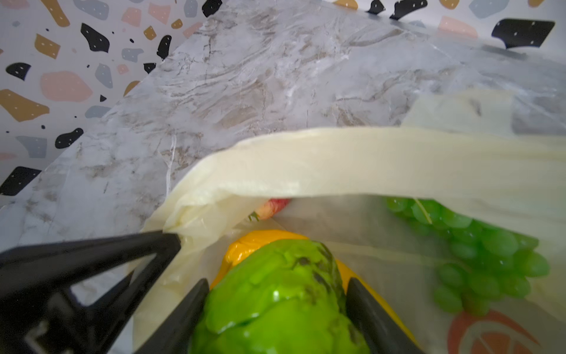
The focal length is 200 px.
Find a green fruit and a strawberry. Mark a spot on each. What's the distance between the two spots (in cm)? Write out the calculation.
Green fruit: at (447, 298), depth: about 16.6 cm
Strawberry: at (274, 205), depth: about 20.2 cm
Offset across the image: about 16.0 cm
Depth offset = 20.2 - 16.6 = 3.6 cm
Straight-line distance = sqrt(offset across the image^2 + depth offset^2) = sqrt(16.0^2 + 3.6^2) = 16.4 cm
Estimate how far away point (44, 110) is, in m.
0.335
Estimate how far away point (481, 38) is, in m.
0.292
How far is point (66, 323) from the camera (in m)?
0.098
